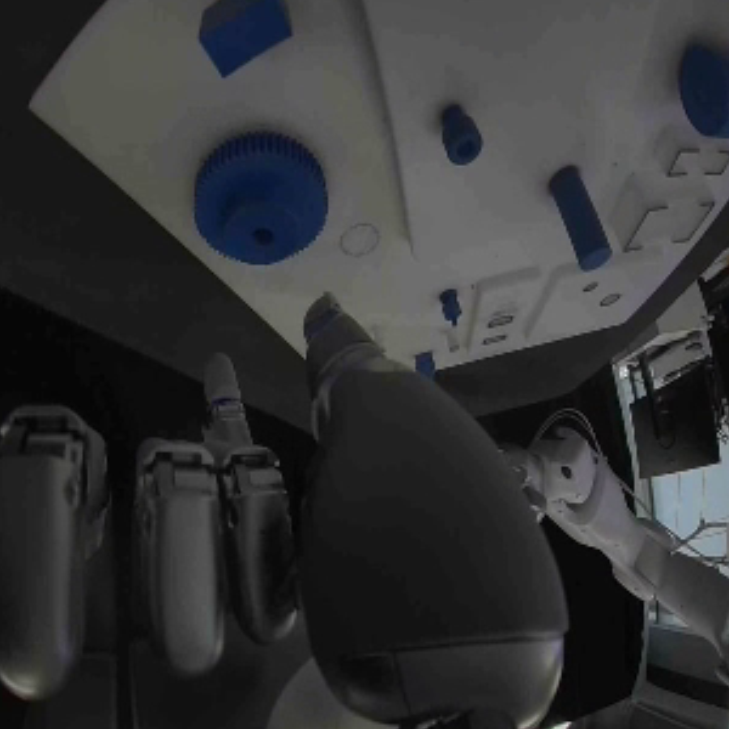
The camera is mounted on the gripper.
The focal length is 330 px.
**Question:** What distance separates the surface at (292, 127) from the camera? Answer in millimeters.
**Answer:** About 119 millimeters from the camera.

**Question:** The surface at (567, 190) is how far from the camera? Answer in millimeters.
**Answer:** The depth is 135 millimeters.

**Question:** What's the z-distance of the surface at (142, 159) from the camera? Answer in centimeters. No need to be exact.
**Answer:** It's 11 centimeters away.

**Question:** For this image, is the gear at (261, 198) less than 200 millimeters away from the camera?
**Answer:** yes

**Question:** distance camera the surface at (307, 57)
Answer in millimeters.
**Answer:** Looks like 96 millimeters.

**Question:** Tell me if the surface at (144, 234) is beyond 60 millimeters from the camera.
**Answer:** yes

